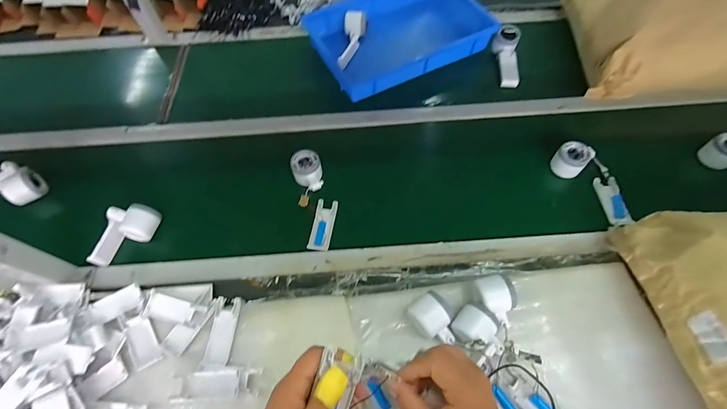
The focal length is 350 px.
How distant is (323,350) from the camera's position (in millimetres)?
322

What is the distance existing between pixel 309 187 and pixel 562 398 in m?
0.550

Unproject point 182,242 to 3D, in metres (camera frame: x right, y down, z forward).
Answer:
(-0.379, 0.080, 0.730)

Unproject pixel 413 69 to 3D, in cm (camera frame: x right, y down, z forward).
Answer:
(12.4, -33.4, 86.0)

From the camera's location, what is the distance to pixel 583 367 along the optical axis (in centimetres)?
55.7

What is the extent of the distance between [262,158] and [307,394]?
605mm

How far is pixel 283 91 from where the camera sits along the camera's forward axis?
997 millimetres

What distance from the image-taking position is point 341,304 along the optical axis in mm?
598

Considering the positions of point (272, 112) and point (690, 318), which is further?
point (272, 112)

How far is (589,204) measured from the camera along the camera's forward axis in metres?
0.685

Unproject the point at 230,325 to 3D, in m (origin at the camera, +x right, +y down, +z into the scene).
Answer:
(-0.221, 0.202, 0.581)

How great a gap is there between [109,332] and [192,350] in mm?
143

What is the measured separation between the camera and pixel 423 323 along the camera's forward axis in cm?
54.3

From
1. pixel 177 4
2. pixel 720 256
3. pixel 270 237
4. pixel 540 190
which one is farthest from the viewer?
pixel 177 4

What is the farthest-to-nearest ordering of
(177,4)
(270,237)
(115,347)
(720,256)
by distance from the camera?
(177,4) → (270,237) → (115,347) → (720,256)

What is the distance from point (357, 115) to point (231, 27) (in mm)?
465

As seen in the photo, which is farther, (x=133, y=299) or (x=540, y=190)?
(x=540, y=190)

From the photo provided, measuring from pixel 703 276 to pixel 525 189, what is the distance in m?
0.310

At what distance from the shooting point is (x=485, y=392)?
303mm

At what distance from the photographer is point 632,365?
54.0cm

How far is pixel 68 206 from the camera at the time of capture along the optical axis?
0.743 metres

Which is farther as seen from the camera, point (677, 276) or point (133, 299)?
point (133, 299)

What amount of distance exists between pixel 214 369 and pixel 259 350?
0.071m
